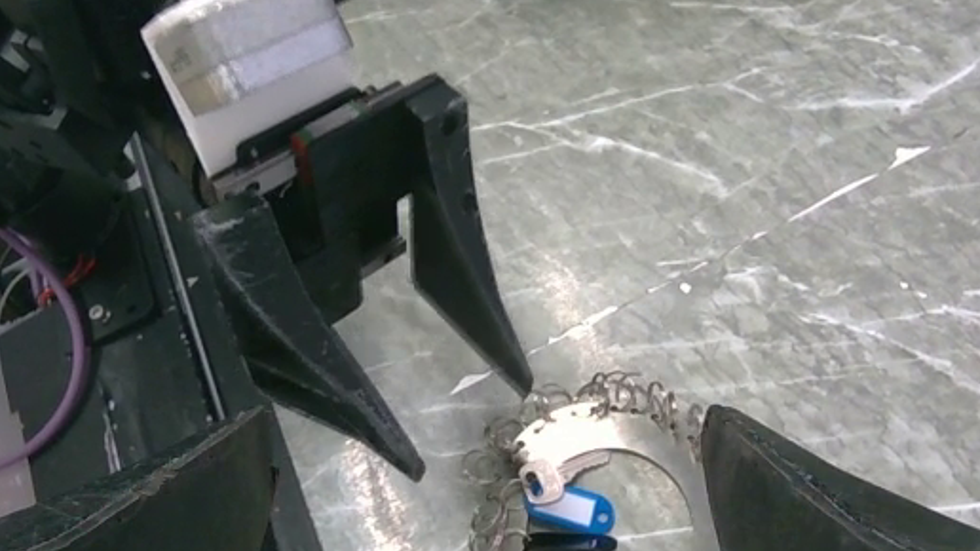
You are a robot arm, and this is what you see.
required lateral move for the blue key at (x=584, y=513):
Right
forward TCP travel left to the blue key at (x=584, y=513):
10 cm
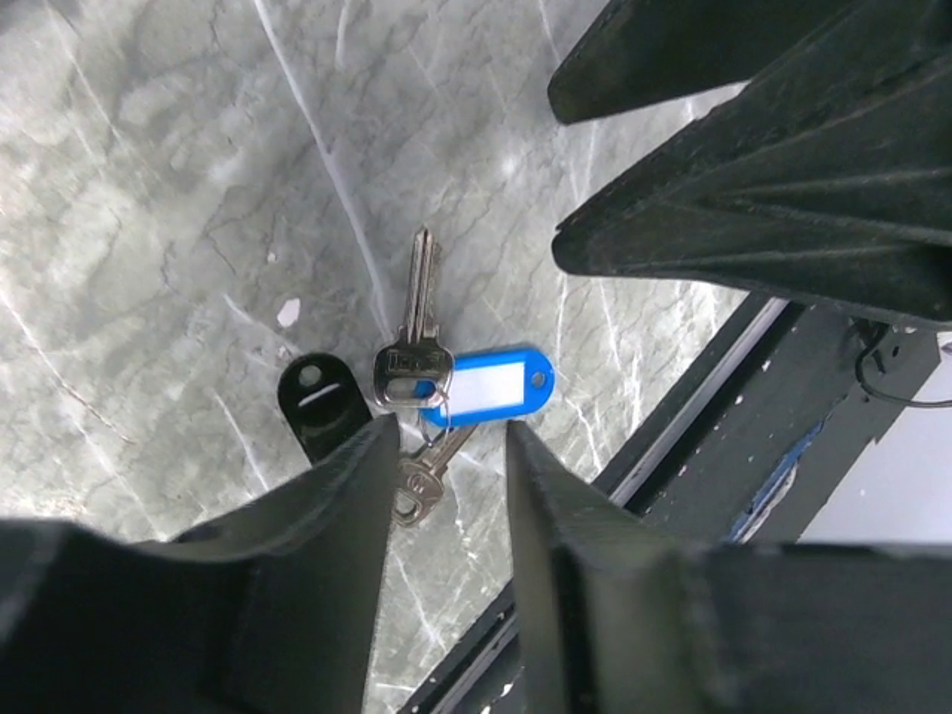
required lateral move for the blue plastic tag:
Right
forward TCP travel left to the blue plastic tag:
4 cm
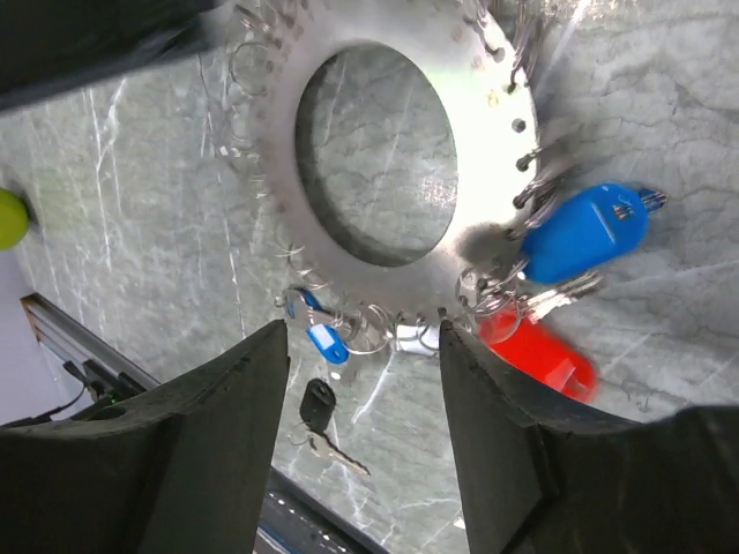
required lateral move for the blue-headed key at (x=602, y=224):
Right
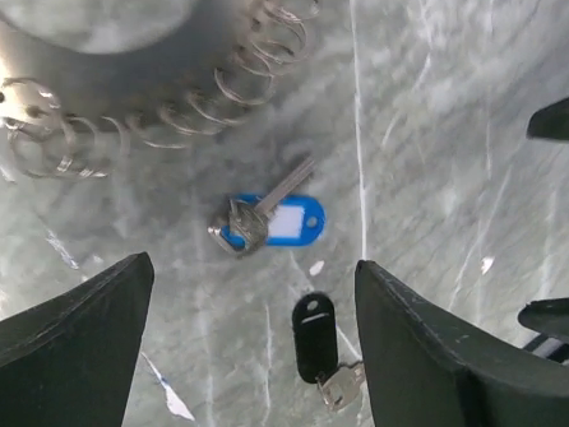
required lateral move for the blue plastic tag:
Right
